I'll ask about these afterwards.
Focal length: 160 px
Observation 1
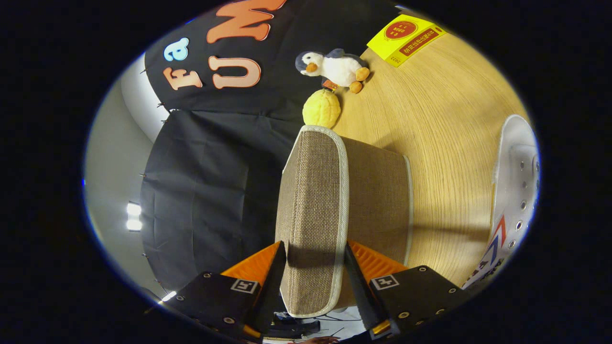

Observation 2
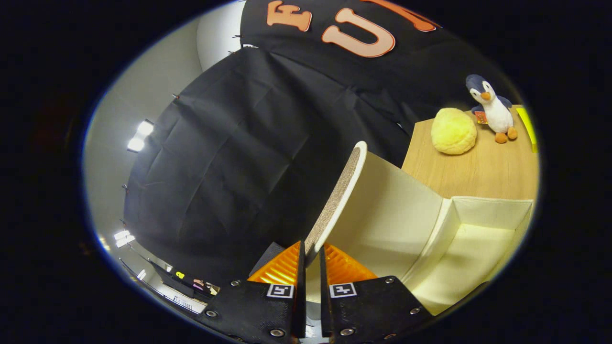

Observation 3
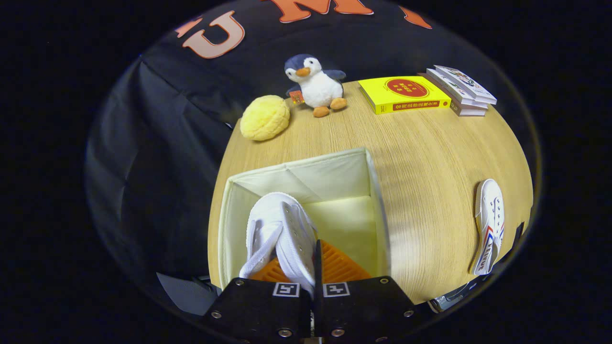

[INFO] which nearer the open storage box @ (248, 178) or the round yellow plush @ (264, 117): The open storage box.
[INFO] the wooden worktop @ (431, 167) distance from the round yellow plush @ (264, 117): 43.1 centimeters.
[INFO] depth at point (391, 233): 24.1 centimeters.
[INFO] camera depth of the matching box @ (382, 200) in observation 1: 18.3 centimeters.
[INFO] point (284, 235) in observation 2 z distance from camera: 87.0 centimeters.
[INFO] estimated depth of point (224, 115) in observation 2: 74.4 centimeters.
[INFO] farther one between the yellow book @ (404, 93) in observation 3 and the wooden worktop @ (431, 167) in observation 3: The yellow book.
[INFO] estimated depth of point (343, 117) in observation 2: 81.2 centimeters.
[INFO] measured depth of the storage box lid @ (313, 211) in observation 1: 13.0 centimeters.
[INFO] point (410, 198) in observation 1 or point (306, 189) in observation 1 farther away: Point (410, 198) in observation 1.
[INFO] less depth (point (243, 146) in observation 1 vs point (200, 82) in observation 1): Point (200, 82) in observation 1.
